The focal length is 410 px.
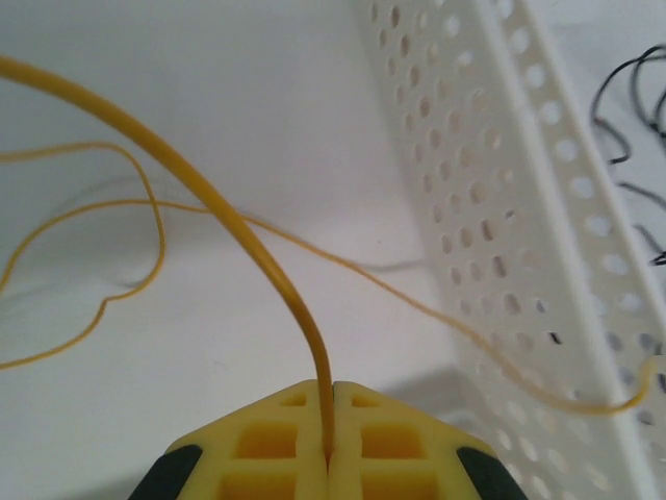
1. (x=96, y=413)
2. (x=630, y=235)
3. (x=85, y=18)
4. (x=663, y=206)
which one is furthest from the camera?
(x=663, y=206)

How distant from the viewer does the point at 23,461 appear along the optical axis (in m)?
0.156

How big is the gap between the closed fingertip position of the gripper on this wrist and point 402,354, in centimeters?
10.5

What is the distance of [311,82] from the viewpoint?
203 millimetres

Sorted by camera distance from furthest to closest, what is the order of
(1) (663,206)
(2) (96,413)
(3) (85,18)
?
(1) (663,206) > (3) (85,18) > (2) (96,413)

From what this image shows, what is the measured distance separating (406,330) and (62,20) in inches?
8.32

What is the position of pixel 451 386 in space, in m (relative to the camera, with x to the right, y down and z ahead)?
(0.059, 0.063, 0.193)

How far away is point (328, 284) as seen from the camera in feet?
0.622

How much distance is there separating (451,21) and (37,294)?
194mm

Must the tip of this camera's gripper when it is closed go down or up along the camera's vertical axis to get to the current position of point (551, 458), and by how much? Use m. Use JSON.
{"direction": "down", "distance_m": 0.042}

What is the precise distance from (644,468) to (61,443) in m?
0.202

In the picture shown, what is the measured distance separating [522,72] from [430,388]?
0.451ft

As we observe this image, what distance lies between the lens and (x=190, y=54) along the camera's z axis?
0.193 meters

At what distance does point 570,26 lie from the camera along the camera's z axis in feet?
0.792

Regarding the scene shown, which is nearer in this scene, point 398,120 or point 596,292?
point 596,292

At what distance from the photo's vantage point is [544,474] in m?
0.155

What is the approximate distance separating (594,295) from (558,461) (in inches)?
2.43

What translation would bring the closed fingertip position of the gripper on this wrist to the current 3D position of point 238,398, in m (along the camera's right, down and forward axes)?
(-0.038, 0.028, 0.081)

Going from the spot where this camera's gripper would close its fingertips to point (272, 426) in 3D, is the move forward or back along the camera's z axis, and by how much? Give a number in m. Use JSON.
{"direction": "back", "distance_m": 0.022}

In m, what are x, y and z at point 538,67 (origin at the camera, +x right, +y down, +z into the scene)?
(0.072, -0.063, 0.138)

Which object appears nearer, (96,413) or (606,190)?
(606,190)

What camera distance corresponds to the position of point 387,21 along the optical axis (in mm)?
190

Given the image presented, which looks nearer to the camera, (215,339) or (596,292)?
(596,292)

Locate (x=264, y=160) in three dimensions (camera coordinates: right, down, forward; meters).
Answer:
(-0.029, -0.043, 0.192)

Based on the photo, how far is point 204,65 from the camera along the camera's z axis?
193 mm

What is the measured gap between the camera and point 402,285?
0.196 metres
